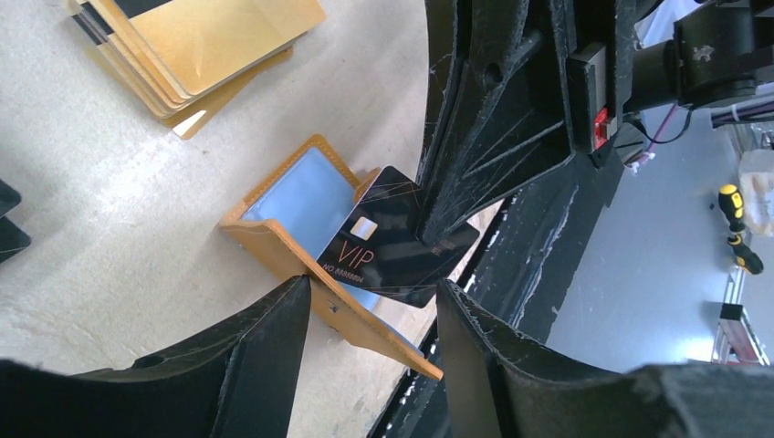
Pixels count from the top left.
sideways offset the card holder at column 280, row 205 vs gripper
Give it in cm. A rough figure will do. 5 to the left
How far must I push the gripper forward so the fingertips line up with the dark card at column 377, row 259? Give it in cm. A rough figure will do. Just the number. 2
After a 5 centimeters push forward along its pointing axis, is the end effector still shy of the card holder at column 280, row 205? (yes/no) yes
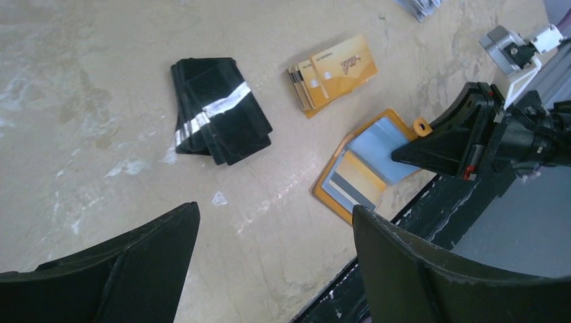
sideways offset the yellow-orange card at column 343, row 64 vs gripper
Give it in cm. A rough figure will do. 7 to the right
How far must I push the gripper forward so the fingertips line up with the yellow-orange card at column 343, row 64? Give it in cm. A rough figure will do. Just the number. 25
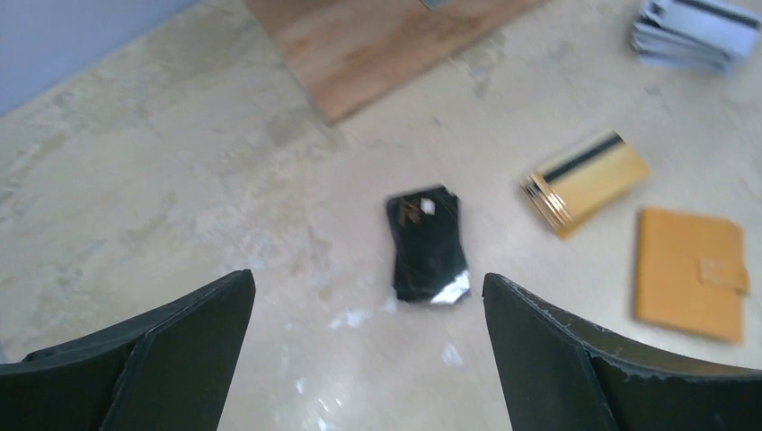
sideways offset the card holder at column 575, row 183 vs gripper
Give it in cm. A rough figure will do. 18 to the right
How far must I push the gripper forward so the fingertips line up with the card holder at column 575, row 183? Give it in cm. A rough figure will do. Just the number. 17
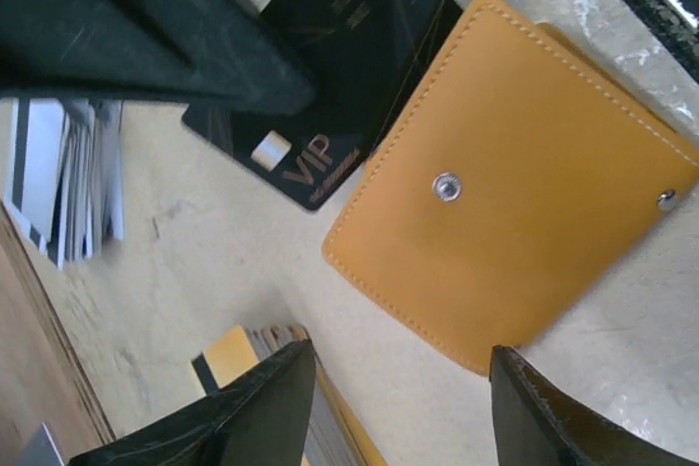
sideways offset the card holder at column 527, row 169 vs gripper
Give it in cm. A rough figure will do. 4 to the right
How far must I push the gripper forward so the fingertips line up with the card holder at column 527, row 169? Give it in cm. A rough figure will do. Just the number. 5
